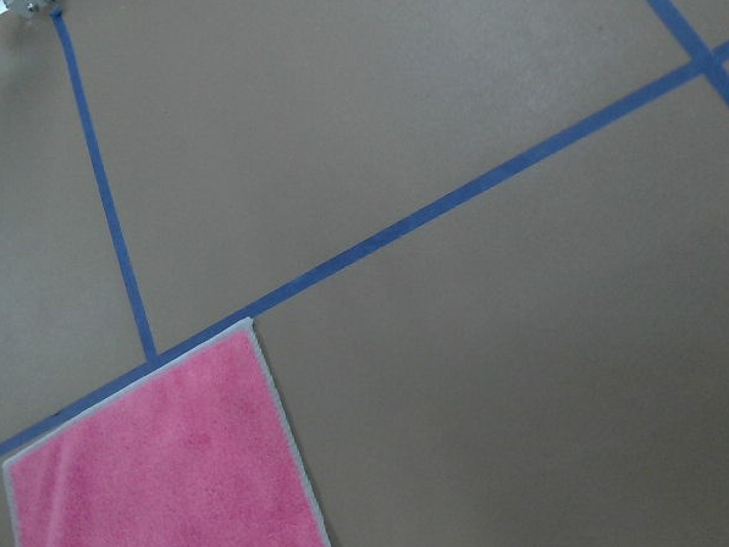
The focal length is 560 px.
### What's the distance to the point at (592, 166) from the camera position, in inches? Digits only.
12

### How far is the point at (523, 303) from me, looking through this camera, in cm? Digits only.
31

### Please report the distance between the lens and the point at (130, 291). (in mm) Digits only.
421

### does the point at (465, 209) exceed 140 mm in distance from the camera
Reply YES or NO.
YES

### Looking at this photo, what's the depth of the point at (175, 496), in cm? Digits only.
37

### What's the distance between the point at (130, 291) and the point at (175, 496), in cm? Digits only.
15

